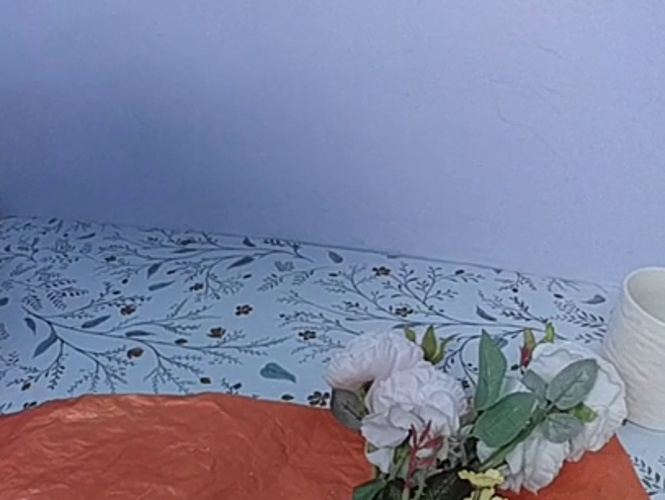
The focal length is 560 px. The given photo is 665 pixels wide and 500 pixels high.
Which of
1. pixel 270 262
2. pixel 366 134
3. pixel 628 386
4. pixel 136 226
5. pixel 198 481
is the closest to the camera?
pixel 198 481

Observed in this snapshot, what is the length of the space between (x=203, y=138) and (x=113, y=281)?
188mm

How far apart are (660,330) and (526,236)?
0.734 ft

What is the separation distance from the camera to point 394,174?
552mm

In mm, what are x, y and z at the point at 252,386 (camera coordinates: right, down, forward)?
(-61, 104, 412)

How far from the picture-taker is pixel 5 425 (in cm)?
34.0

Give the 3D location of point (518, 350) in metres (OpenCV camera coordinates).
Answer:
(0.155, 0.080, 0.438)

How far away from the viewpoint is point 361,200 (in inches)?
22.75

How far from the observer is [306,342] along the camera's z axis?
46.1 cm

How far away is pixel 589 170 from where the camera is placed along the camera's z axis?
1.579 feet

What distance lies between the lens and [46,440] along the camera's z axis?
1.066 feet

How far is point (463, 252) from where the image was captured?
0.565 metres

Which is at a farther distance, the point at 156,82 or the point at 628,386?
the point at 156,82

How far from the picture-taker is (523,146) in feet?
1.619

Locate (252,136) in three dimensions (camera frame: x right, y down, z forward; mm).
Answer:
(-84, -122, 585)

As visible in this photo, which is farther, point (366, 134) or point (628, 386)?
point (366, 134)

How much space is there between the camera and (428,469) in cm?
27.6

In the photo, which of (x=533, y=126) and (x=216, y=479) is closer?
(x=216, y=479)

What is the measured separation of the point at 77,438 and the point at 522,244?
437 mm

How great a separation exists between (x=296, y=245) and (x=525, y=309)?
0.853ft

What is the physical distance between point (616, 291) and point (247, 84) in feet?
1.409

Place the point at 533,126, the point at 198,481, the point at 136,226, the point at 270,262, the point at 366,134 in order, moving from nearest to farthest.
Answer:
the point at 198,481 → the point at 533,126 → the point at 366,134 → the point at 270,262 → the point at 136,226

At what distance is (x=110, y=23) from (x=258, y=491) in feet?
1.734
